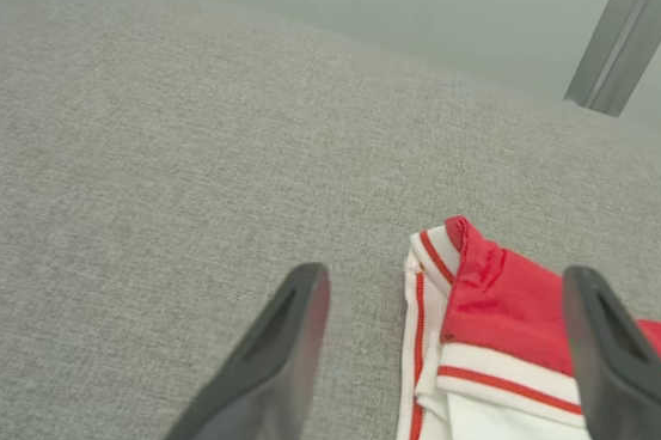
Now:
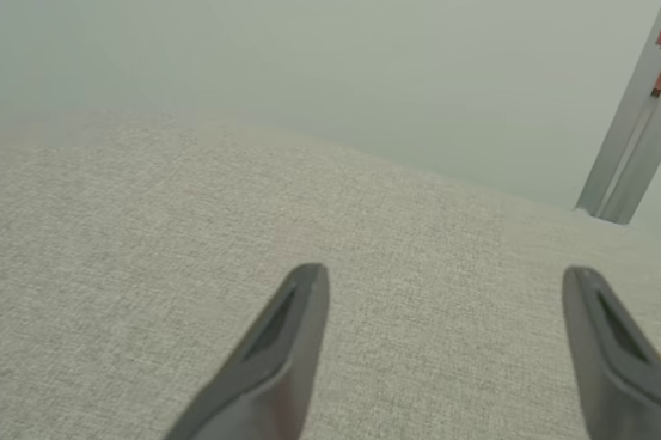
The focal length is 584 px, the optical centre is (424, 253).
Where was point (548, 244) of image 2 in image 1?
[540, 138]
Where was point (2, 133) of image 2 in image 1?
out of view
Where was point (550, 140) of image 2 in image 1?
[539, 23]
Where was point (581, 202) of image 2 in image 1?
[570, 93]
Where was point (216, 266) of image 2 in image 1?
[169, 163]
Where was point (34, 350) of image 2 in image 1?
out of view
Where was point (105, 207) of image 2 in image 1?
[36, 96]
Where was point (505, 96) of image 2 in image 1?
out of view
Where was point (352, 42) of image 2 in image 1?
out of view
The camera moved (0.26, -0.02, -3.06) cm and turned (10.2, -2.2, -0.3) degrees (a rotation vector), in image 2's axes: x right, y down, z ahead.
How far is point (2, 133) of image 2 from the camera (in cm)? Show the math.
In image 1: out of view, so can't triangulate
Depth: about 37.8 cm
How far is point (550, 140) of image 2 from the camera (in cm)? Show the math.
In image 1: (539, 23)
Lens distortion: small
Without the rotation = (539, 23) rotated by (-10.2, 2.2, 0.3) degrees = (557, 136)
Parallax in x = 557 - 550 = 7 px, too small to triangulate
Depth: about 74.5 cm
